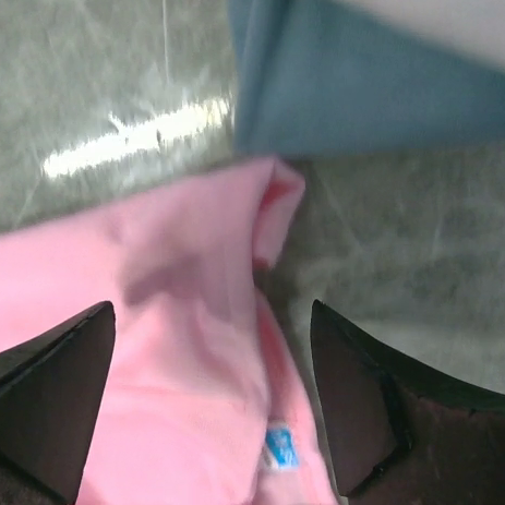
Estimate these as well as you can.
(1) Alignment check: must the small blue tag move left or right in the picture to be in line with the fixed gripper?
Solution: left
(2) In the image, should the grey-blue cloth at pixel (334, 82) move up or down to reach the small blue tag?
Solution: down
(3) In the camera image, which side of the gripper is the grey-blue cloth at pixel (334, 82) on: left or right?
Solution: right
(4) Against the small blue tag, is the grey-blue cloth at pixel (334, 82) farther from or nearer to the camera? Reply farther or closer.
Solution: closer
